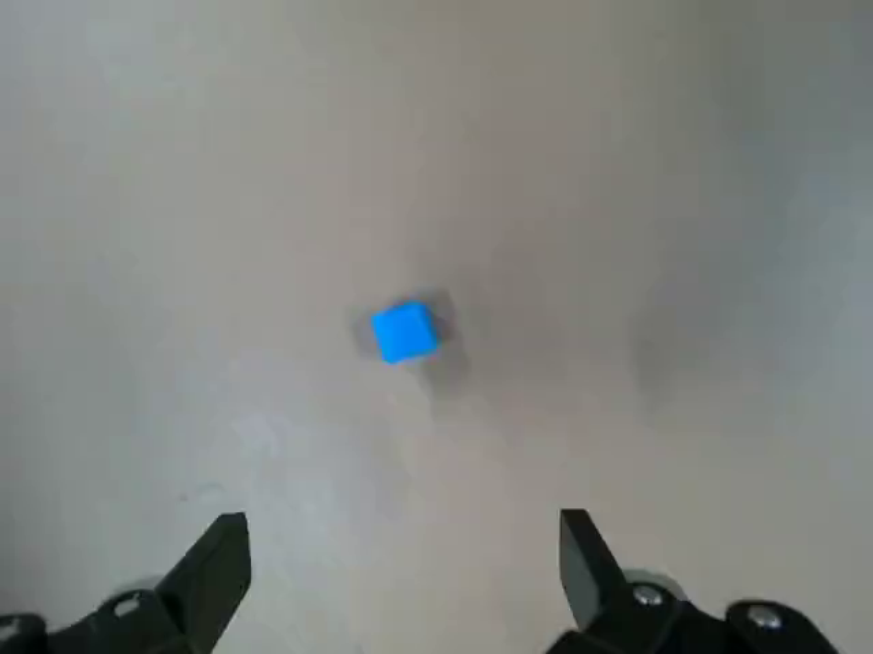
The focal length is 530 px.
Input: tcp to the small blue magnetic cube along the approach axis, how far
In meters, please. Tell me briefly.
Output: Approximately 0.055 m.
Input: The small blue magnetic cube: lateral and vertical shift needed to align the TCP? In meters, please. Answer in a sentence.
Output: I'd say 0.005 m left and 0.048 m up.
